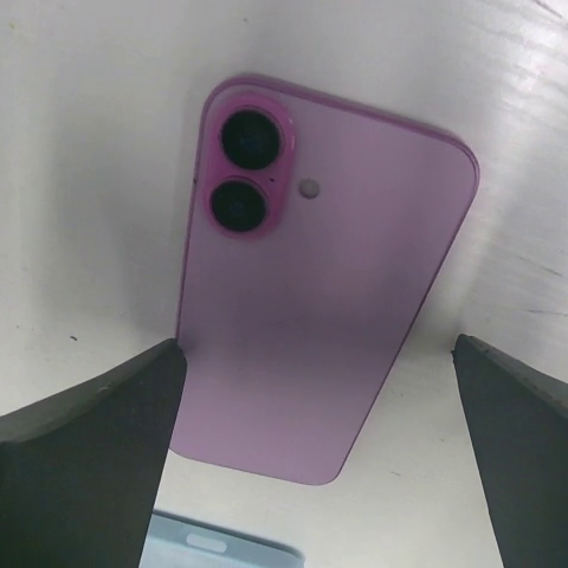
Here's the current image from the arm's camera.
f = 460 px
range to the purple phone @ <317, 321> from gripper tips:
1 centimeter.
